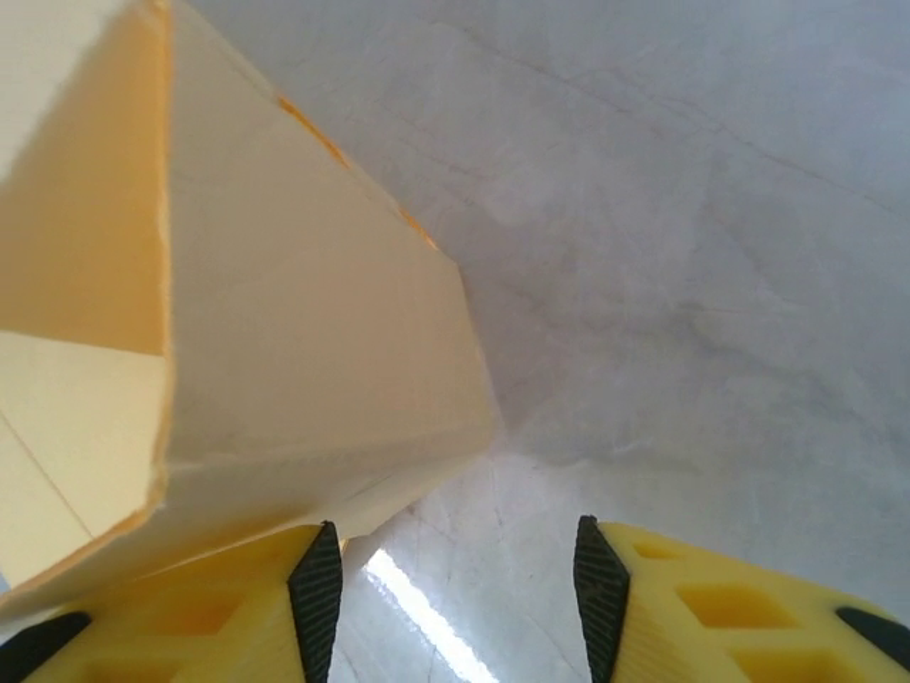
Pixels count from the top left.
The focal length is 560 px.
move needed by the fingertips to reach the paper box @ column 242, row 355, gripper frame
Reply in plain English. Move 2.3 cm left, 4.6 cm up and 1.6 cm back.
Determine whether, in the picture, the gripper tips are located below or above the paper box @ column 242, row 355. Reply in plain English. In the picture, the gripper tips are below the paper box @ column 242, row 355.
